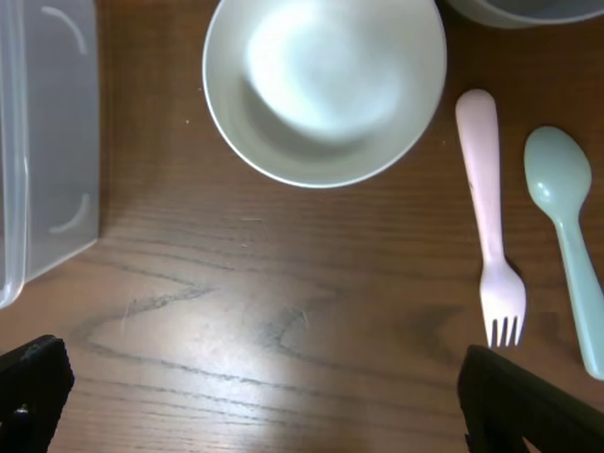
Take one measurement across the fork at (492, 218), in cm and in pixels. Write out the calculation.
True size ≈ 15.8 cm
Opposite edges: (475, 89), (509, 345)
Size in the image = √((509 - 475)² + (345 - 89)²) = 258 px
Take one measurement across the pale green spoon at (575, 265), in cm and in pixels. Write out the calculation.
True size ≈ 15.5 cm
Opposite edges: (550, 127), (596, 378)
Size in the image = √((596 - 550)² + (378 - 127)²) = 255 px
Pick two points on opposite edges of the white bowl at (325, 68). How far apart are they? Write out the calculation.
True size ≈ 11.6 cm
Opposite edges: (205, 93), (441, 93)
Size in the image = 441 - 205 = 236 px
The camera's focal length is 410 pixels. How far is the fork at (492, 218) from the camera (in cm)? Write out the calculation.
Depth = focal length × true size / size in the image = 410 × 15.8 / 258 = 25.1 cm
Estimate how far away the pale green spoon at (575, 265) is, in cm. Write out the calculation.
Depth = focal length × true size / size in the image = 410 × 15.5 / 255 = 24.9 cm
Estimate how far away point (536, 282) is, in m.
0.249
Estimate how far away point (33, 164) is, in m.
0.187
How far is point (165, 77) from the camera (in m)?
0.255
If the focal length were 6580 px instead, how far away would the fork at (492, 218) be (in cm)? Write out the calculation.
Depth = focal length × true size / size in the image = 6580 × 15.8 / 258 = 403.0 cm
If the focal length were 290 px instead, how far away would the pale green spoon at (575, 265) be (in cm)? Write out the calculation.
Depth = focal length × true size / size in the image = 290 × 15.5 / 255 = 17.6 cm
